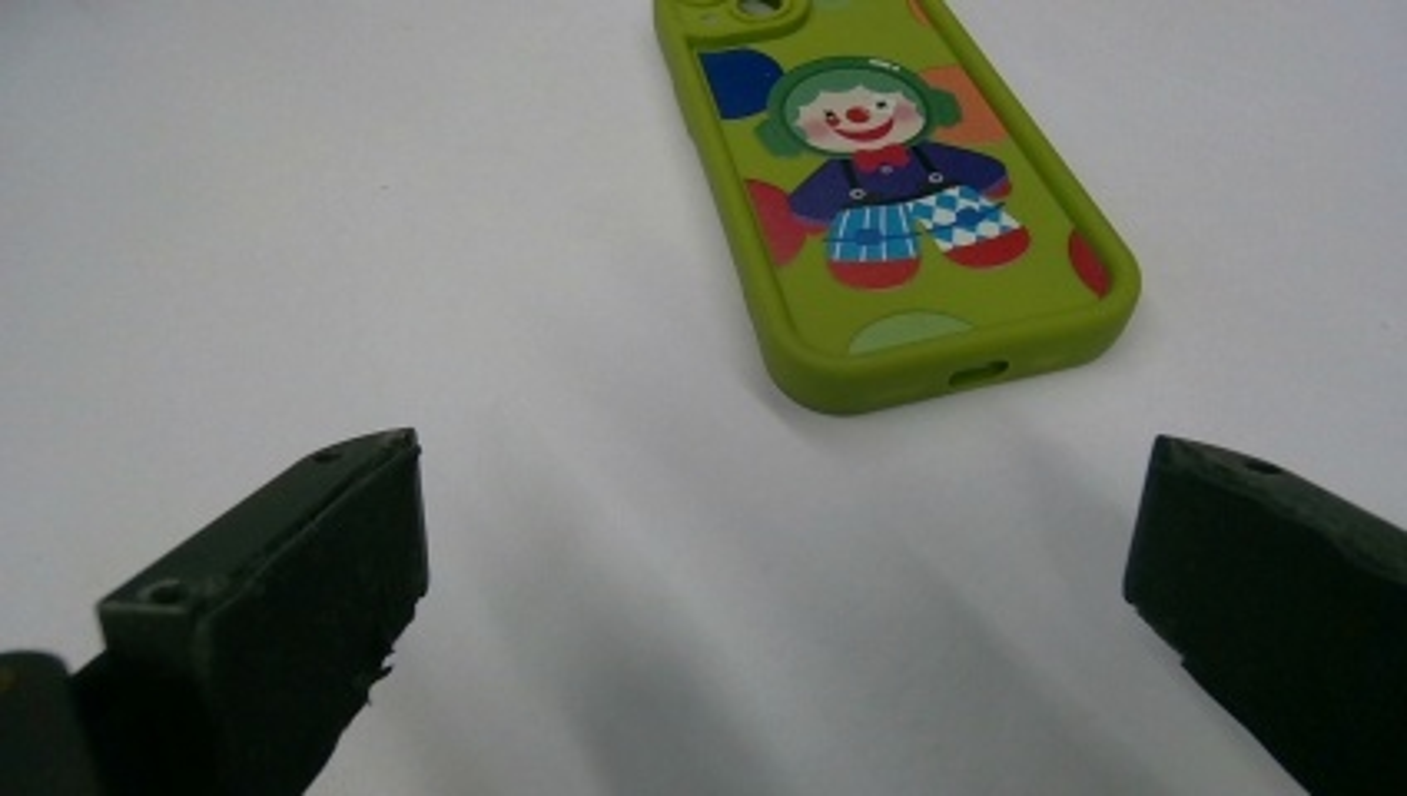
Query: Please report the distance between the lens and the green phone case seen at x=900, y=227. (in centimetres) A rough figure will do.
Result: approximately 15 cm
